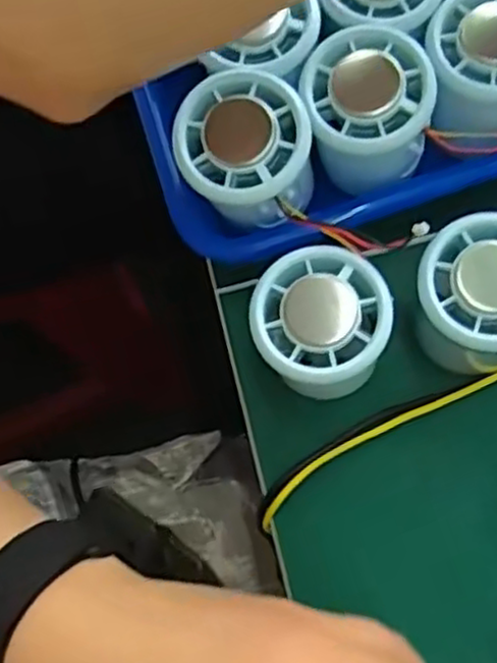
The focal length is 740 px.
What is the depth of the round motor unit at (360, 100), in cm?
32.9
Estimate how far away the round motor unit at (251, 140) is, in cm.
32.3
